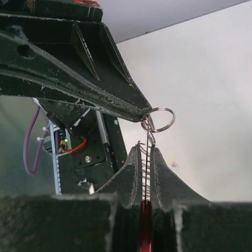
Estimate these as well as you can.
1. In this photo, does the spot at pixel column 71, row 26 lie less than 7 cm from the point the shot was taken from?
No
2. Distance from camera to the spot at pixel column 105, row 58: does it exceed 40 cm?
No
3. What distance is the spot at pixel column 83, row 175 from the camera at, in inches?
19.2 in
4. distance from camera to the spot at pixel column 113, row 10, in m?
0.645 m
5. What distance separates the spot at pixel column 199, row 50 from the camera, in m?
0.590 m
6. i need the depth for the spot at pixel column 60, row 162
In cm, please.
51.6 cm
